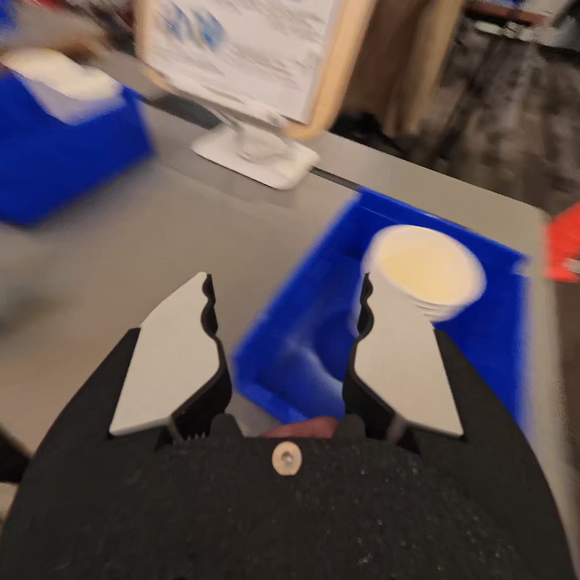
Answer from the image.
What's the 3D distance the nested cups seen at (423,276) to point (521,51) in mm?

Approximately 5569 mm.

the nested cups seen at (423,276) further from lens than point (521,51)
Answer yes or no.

No.

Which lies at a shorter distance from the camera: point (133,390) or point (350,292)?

Point (133,390).

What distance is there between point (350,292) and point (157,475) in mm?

Approximately 335 mm.

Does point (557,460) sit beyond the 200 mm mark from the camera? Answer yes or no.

Yes.

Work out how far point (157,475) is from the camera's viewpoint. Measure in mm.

Approximately 47 mm.

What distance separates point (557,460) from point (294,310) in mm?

Approximately 325 mm.

